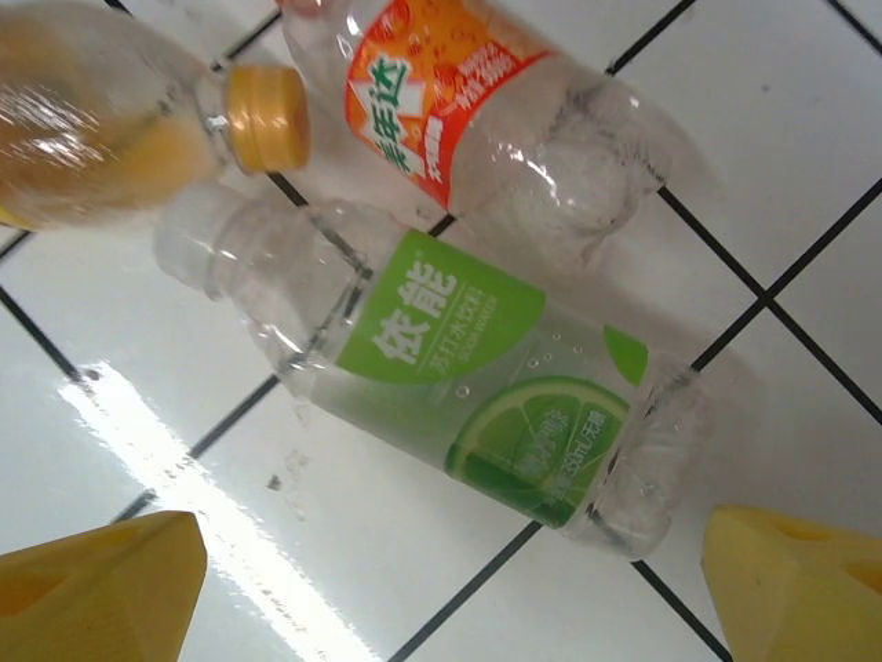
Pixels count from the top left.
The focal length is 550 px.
Does reaching the orange juice bottle at (115, 117) mean moving the hand left or right?
[1] right
[2] left
Answer: 2
How far past the fingertips, in the pointing direction, is the orange juice bottle at (115, 117)?
[1] 5.4 cm
[2] 18.8 cm
[3] 2.9 cm
[4] 10.1 cm
Answer: 4
